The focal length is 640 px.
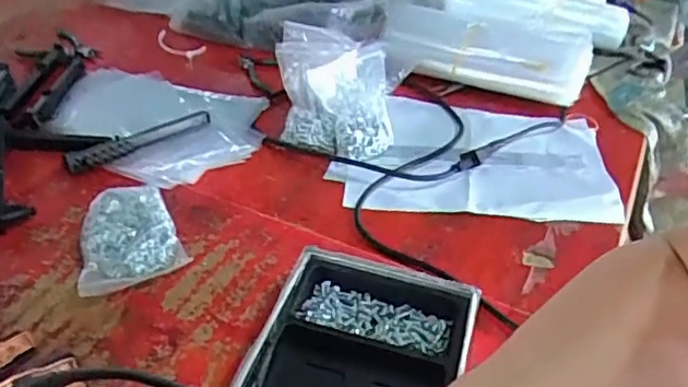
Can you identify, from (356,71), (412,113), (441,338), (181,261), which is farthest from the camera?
(412,113)

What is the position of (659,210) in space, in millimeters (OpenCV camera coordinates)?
(472, 25, 952)

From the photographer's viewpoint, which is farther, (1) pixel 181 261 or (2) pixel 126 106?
(2) pixel 126 106

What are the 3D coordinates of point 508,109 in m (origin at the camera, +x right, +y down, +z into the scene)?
(0.221, -0.113, 0.856)

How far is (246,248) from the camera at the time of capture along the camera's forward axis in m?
0.608

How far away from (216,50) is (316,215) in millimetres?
369

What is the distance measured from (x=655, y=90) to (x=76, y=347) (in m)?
0.793

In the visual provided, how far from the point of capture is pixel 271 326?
486mm

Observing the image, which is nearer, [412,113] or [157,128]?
[157,128]

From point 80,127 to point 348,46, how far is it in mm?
331

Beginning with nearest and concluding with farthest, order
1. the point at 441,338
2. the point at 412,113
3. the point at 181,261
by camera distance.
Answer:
the point at 441,338
the point at 181,261
the point at 412,113

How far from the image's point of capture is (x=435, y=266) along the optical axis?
2.009 feet

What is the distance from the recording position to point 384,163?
29.06 inches

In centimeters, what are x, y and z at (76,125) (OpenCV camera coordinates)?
(-31.4, -8.0, 74.7)

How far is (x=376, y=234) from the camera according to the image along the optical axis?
64.7cm

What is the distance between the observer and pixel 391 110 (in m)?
0.802

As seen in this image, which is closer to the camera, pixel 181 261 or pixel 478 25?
pixel 181 261

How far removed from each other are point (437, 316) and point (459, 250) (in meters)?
0.115

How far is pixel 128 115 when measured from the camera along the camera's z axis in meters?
0.772

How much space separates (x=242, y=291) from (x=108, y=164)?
0.745ft

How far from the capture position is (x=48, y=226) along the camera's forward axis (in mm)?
619

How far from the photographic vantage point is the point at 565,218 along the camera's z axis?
2.222 ft

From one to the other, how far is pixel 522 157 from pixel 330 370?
393 mm
